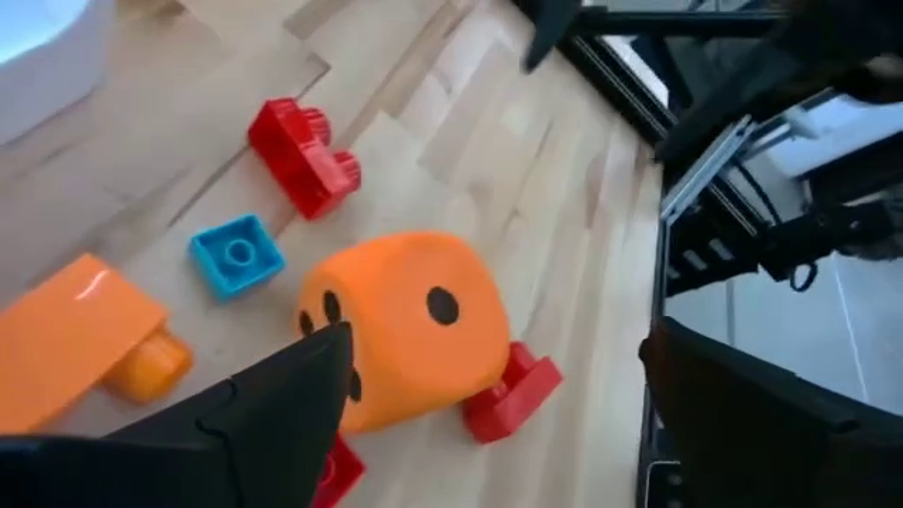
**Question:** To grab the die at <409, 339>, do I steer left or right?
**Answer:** left

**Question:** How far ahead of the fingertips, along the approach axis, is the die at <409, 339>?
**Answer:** 0.068 metres

